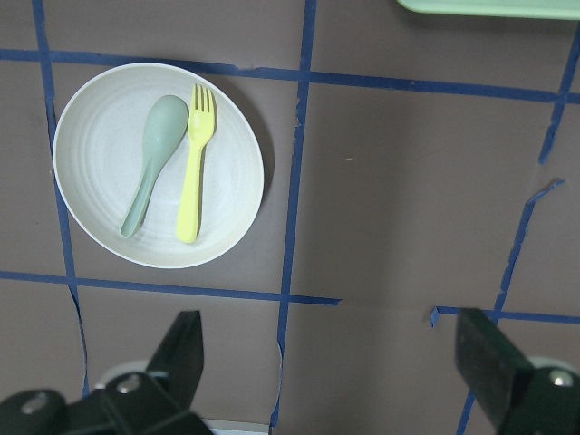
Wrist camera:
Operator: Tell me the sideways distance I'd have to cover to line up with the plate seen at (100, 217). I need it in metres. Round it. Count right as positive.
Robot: -0.22
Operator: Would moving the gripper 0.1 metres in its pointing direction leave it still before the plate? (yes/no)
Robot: yes
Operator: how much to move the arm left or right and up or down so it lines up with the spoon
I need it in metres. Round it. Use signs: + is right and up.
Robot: (-0.16, 0.04)
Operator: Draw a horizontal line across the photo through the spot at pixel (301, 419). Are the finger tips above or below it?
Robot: above
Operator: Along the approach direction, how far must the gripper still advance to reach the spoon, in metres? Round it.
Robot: 0.26
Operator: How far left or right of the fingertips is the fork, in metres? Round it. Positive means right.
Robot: -0.12
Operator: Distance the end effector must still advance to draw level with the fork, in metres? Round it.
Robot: 0.26
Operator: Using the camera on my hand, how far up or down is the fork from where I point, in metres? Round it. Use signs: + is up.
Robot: 0.04
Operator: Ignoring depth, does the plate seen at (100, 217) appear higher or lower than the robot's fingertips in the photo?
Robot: higher
